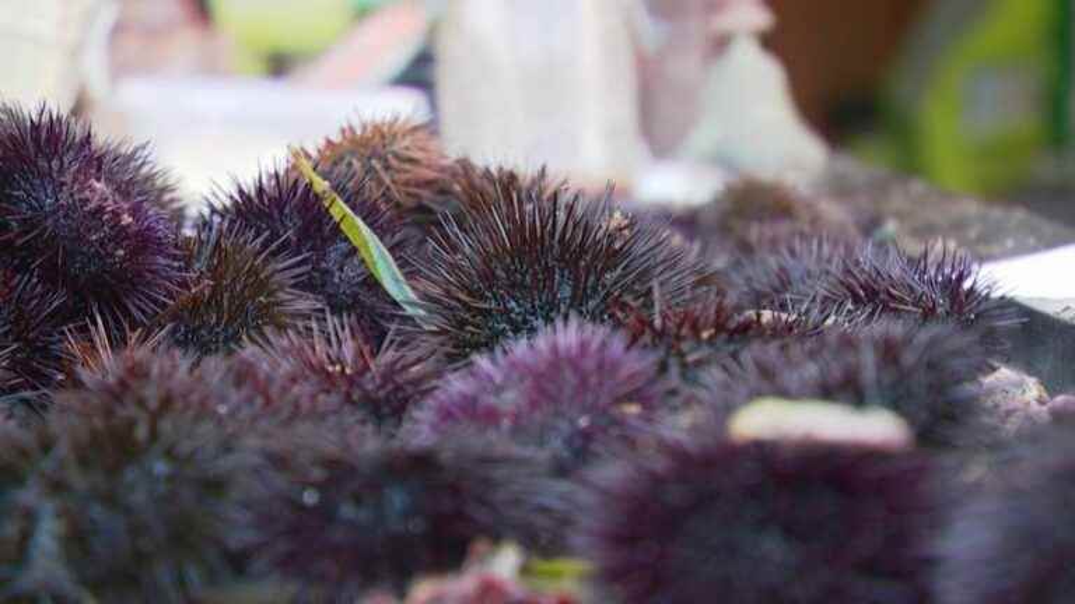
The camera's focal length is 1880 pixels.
**Question:** the green leaf at (361, 239) how wide
Use centimeters.
**Answer:** 0.7 cm

**Question:** How do the green leaf at (361, 239) and the dark maroon sea urchin at (396, 513) compare, which is closer to the camera?
**Answer:** the dark maroon sea urchin

**Question:** I want to know how far the dark maroon sea urchin at (396, 513) is from the green leaf at (361, 239). Use centimeters.
**Answer:** 14.3 cm

